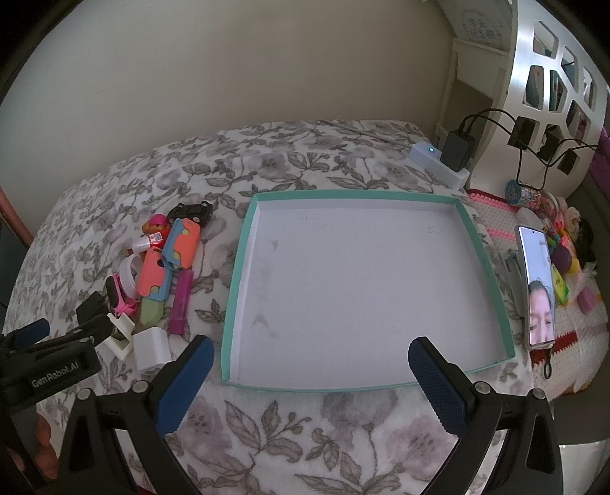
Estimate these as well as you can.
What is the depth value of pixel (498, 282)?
24.2 centimeters
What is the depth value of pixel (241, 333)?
22.6 centimeters
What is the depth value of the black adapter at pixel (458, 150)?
29.0 centimeters
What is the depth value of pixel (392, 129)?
45.3 centimeters
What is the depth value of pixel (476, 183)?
34.1 centimeters
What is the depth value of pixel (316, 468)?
15.3 centimeters
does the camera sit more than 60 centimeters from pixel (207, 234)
No
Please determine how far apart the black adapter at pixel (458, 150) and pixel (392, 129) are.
21.5 centimeters
